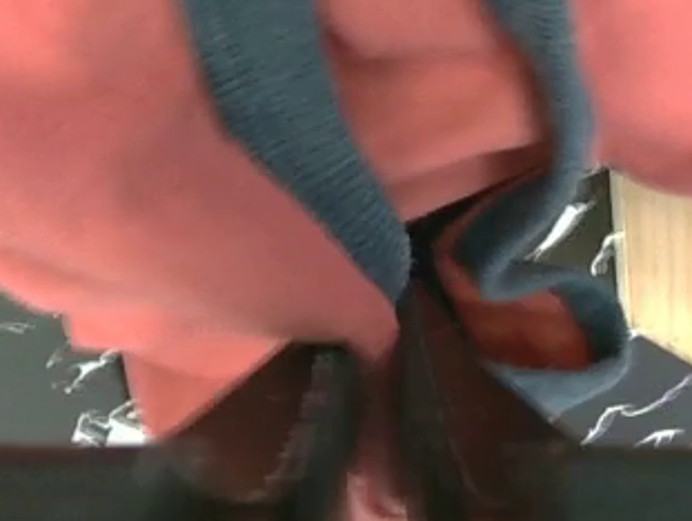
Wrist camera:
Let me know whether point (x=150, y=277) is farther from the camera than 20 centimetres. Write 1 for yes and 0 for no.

0

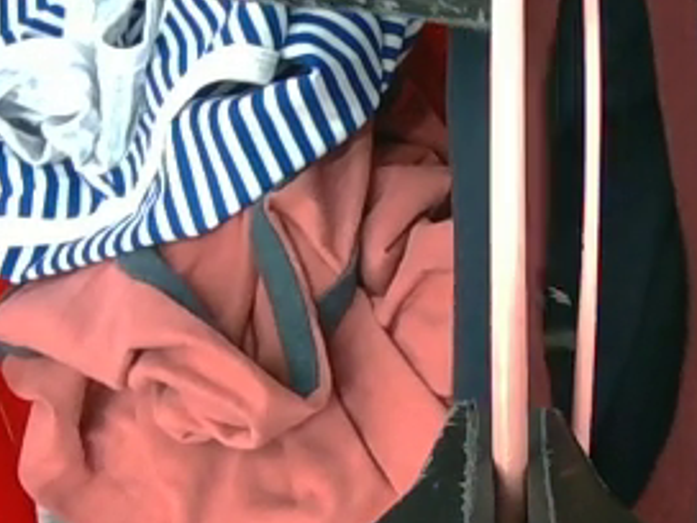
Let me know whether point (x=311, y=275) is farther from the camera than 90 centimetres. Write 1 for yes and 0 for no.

0

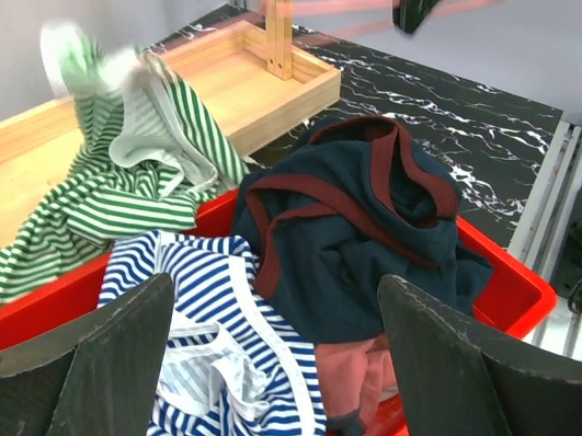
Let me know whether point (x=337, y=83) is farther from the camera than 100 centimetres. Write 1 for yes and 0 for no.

0

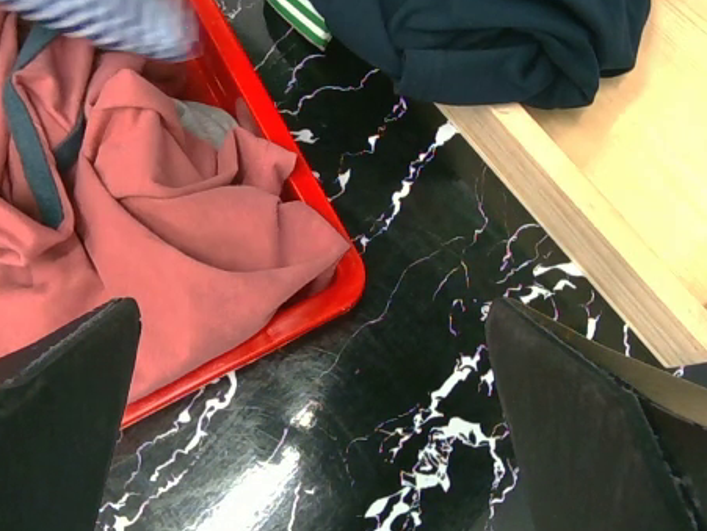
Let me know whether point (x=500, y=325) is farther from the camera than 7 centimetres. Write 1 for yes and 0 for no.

1

